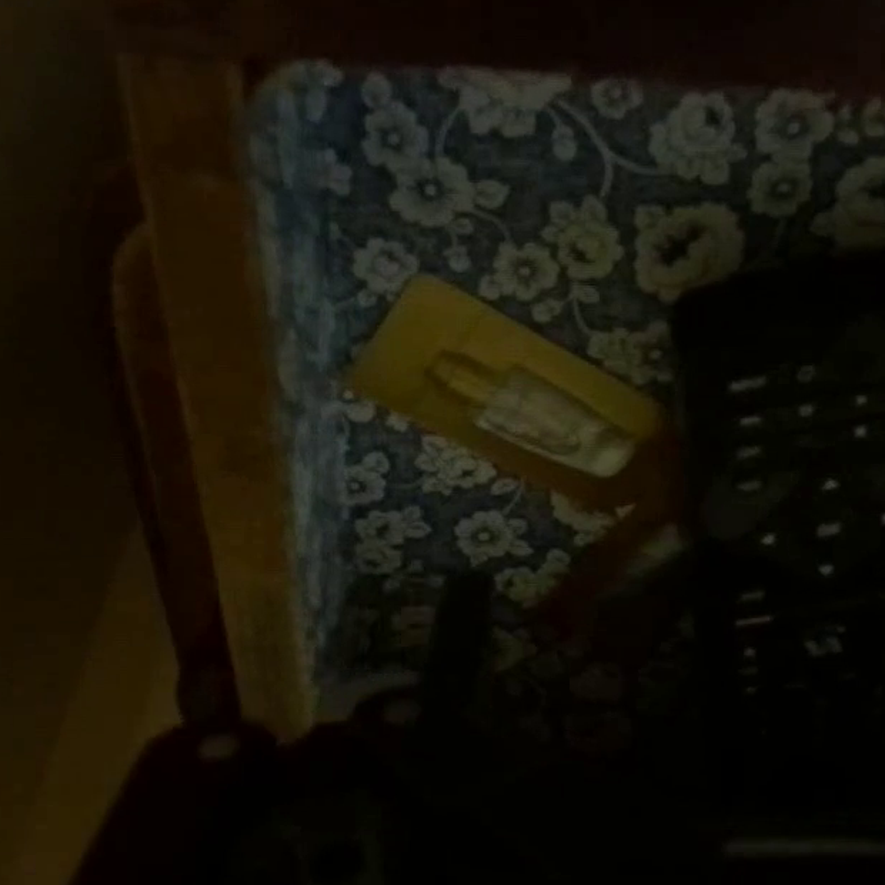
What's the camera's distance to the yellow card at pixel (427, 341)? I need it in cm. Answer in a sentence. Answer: The distance from the camera to the yellow card at pixel (427, 341) is 20.0 centimeters.
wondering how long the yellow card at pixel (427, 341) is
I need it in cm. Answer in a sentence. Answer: Along its longest axis, the yellow card at pixel (427, 341) measures 7.1 centimeters.
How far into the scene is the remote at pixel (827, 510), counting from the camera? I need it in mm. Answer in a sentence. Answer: Along the camera's viewing axis, the remote at pixel (827, 510) is 204 millimeters out.
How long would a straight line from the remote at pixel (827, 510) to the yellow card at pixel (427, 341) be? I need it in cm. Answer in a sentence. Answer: In the real scene, the remote at pixel (827, 510) and the yellow card at pixel (427, 341) are separated by 8.4 centimeters, point to point.
